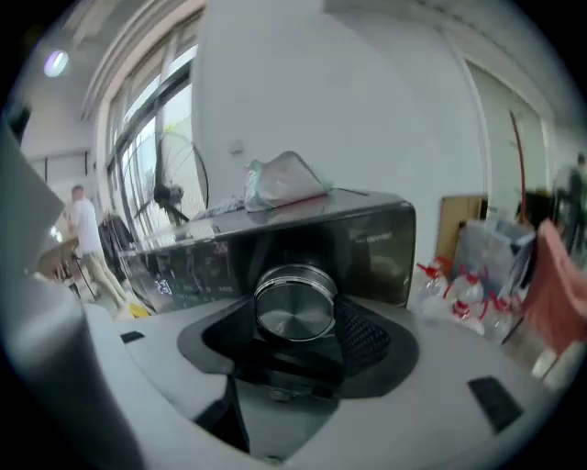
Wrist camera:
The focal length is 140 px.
[request] What's the camera depth reading for point (328, 157)?
[reply] 32.9 inches.
[request] Of the two, point (399, 158) and point (275, 289), which one is farther back?
[reply] Point (399, 158).
[request] Find how much deeper point (403, 170) is than point (224, 291) in this image.
[reply] 26.2 inches.
[request] how far apart point (224, 291) and point (318, 302)
[reply] 3.1 inches.
[request] Find the depth of point (318, 302).
[reply] 3.4 inches.
